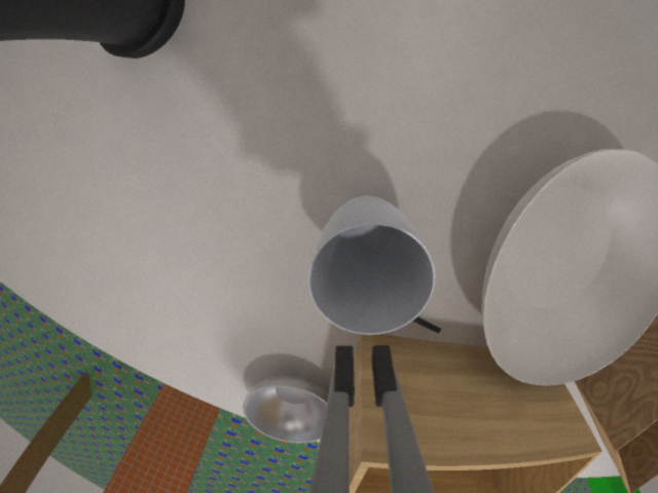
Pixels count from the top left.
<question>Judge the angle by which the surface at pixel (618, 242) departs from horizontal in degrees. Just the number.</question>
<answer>46</answer>
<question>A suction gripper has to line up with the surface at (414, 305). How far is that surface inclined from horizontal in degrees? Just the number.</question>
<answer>89</answer>
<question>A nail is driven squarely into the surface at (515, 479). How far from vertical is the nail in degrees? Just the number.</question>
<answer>90</answer>
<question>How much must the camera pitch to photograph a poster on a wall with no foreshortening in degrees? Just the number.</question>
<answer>67</answer>
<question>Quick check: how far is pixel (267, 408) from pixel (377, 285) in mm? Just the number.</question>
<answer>231</answer>
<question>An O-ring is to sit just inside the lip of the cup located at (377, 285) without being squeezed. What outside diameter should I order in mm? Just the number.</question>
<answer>72</answer>
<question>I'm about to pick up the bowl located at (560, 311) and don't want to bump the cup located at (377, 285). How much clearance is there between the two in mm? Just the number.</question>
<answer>50</answer>
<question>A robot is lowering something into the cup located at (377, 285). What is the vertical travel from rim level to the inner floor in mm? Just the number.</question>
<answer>101</answer>
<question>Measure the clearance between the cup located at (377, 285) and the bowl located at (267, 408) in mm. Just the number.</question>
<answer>136</answer>
